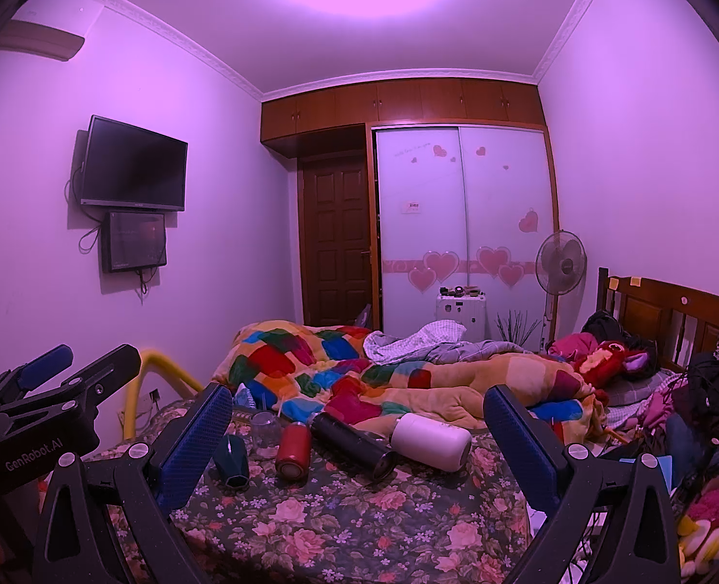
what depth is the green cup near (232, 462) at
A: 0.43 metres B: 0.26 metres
A
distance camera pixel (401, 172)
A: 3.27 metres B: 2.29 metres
B
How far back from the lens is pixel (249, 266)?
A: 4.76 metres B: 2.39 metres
B
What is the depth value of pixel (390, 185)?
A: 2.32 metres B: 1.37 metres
A
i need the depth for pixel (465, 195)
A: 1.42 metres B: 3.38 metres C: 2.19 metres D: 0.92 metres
C
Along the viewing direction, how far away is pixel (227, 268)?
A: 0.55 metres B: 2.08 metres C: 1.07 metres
B
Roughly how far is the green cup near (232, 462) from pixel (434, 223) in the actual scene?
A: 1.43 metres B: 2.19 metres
B
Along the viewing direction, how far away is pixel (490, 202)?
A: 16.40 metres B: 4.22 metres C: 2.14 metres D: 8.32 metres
C
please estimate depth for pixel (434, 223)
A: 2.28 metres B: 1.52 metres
A
